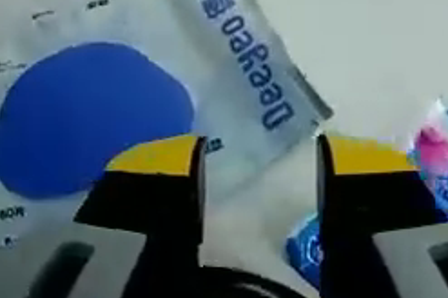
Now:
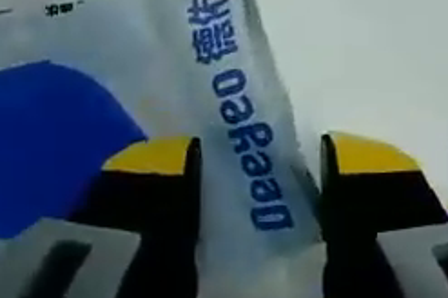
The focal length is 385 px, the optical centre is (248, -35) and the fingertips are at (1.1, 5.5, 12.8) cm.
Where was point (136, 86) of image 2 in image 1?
[163, 46]
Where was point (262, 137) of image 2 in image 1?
[263, 54]
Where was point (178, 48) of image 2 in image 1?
[192, 14]
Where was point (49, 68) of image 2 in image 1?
[93, 47]
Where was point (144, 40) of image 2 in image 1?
[165, 16]
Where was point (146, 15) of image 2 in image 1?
out of view
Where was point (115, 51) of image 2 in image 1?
[144, 26]
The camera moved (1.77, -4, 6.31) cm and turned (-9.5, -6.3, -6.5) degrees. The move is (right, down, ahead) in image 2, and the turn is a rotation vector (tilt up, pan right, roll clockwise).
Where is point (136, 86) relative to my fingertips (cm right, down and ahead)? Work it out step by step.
Same point in image 1: (163, 46)
Lens distortion: noticeable, but triangulation still works here
Without the rotation = (163, 46) rotated by (9.5, 6.3, 6.5) degrees = (203, -27)
Parallax in y = -27 - 86 = -113 px
Pixels from centre = -27 - (-35) = 8 px
Depth = (focal length * move down - pixels from centre * move ahead) / parallax = (385 * (-4) - 8 * 6.31) / (-113) = (-1540 - 50.48) / (-113) = -1590.48 / (-113) = 14.1 cm
Right of the camera ~ -4.4 cm
Down from the camera ~ 4.7 cm
From the fingertips = (right, down, depth) - fingertips = (-4.4, 4.7, 14.1) - (1.1, 5.5, 12.8) = (-5.5, -0.8, 1.3) cm
Between the fingers? no
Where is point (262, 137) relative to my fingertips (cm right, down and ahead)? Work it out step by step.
Same point in image 1: (263, 54)
Lens distortion: noticeable, but triangulation still works here
Without the rotation = (263, 54) rotated by (9.5, 6.3, 6.5) degrees = (298, -7)
Parallax in y = -7 - 137 = -144 px
Pixels from centre = -7 - (-35) = 28 px
Depth = (focal length * move down - pixels from centre * move ahead) / parallax = (385 * (-4) - 28 * 6.31) / (-144) = (-1540 - 176.68) / (-144) = -1716.68 / (-144) = 11.9 cm
Right of the camera ~ 0.5 cm
Down from the camera ~ 5.7 cm
From the fingertips = (right, down, depth) - fingertips = (0.5, 5.7, 11.9) - (1.1, 5.5, 12.8) = (-0.6, 0.2, -0.9) cm
Between the fingers? yes
